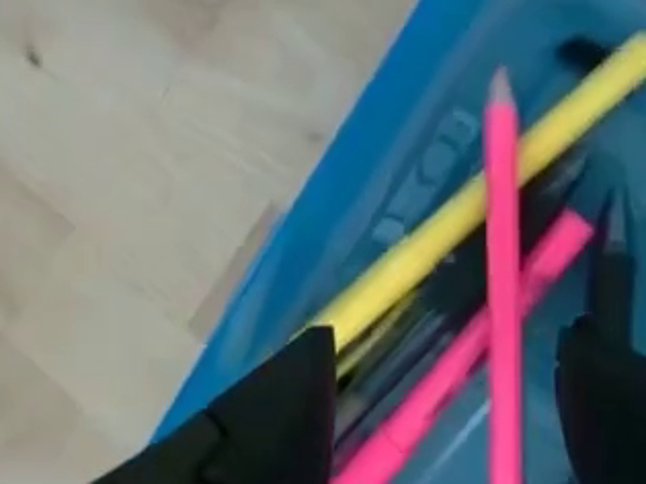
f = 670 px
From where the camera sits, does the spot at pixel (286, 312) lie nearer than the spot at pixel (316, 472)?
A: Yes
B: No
B
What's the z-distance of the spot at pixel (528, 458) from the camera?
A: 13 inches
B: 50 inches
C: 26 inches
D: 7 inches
D
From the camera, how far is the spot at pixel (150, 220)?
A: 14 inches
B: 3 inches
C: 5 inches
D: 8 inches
D
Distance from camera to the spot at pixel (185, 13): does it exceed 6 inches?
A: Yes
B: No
A
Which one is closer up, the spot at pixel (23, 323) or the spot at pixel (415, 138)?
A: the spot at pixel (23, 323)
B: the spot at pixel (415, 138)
B
